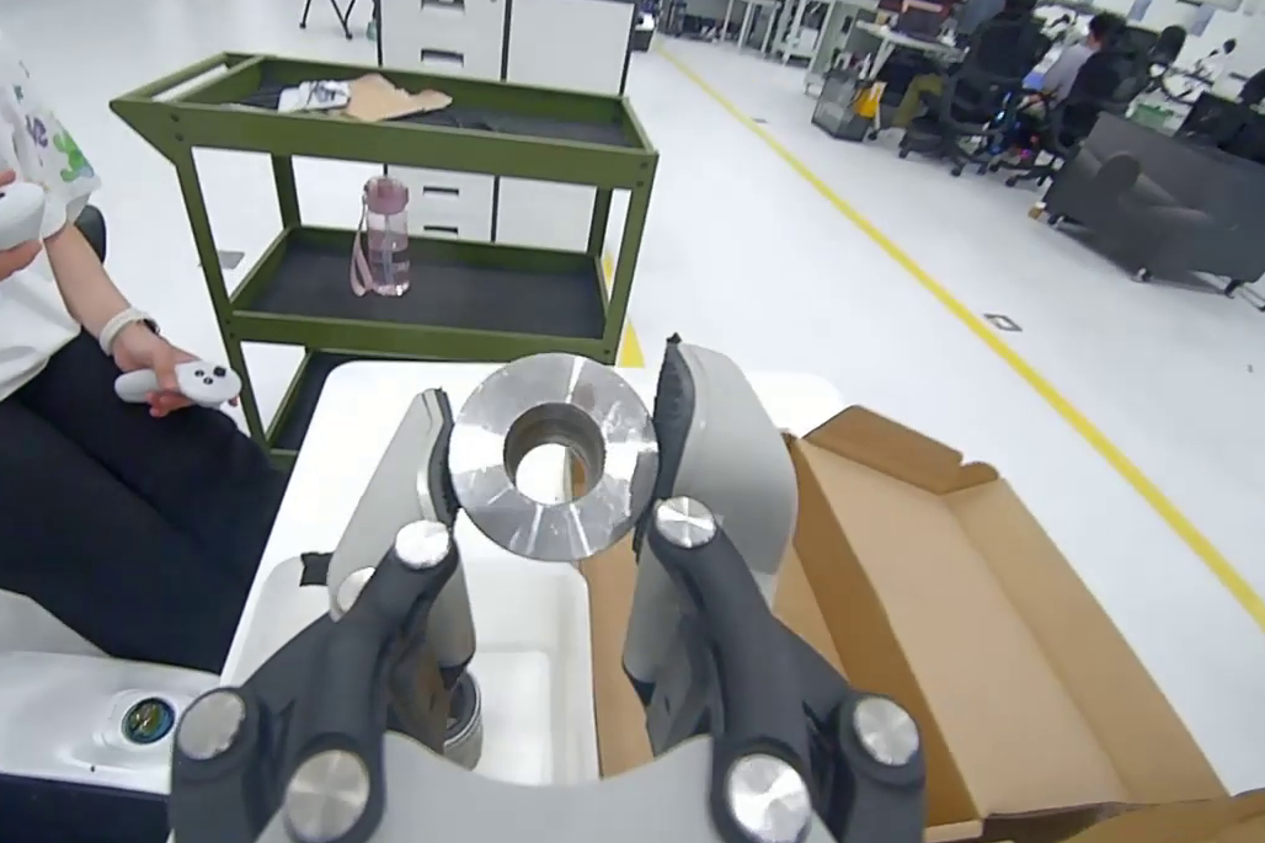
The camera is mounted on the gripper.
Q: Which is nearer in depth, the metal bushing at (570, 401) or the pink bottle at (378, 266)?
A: metal bushing
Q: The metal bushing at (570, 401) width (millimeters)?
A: 41
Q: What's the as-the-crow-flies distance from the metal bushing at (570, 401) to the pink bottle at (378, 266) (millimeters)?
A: 1064
